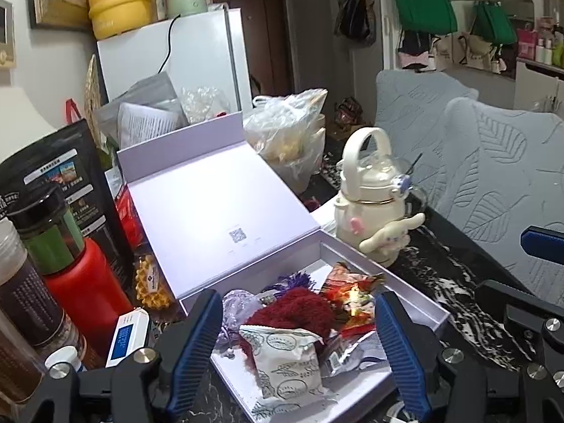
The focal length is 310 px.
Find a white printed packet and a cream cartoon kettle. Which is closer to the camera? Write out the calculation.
White printed packet: pixel (290, 369), depth ≈ 24.8 cm
Cream cartoon kettle: pixel (370, 197), depth ≈ 36.5 cm
Depths: 24.8 < 36.5
Closer: white printed packet
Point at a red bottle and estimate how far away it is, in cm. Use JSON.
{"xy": [82, 277], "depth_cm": 25.8}
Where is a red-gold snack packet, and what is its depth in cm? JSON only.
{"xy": [355, 292], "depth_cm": 31.0}
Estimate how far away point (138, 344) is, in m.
0.26
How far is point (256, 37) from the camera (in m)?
3.37
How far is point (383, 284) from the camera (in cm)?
36.4
